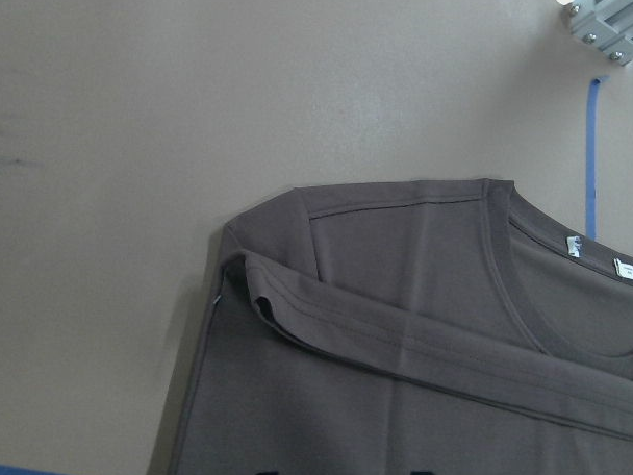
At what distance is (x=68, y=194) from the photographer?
0.699 ft

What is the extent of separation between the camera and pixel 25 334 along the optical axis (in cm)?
19.4

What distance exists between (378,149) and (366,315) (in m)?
0.101

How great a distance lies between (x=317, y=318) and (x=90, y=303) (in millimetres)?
104

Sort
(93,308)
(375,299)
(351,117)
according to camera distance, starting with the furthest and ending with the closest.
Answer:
(351,117) > (375,299) > (93,308)

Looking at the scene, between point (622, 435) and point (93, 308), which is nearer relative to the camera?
point (93, 308)

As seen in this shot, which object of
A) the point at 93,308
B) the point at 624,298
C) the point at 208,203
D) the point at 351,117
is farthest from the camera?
the point at 624,298

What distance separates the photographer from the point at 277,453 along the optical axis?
22.2cm

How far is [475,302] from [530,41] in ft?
0.731

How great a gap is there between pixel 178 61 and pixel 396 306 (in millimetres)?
174

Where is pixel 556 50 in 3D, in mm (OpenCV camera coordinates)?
(193, -151, 391)

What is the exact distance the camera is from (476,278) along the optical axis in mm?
299

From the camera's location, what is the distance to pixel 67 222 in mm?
211

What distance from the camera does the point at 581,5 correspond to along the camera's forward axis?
1.279ft

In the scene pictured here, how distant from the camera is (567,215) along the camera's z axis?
13.84 inches

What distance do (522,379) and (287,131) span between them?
20.4 centimetres

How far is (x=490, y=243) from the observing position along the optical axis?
31.0 centimetres

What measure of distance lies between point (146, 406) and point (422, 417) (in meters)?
0.142

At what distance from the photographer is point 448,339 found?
276mm

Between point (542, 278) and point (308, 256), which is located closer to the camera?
point (308, 256)

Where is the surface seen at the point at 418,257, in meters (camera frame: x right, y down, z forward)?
(0.059, 0.012, 0.283)

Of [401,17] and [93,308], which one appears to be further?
[401,17]

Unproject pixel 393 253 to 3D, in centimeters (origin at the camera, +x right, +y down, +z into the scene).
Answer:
(4.4, 0.9, 27.7)
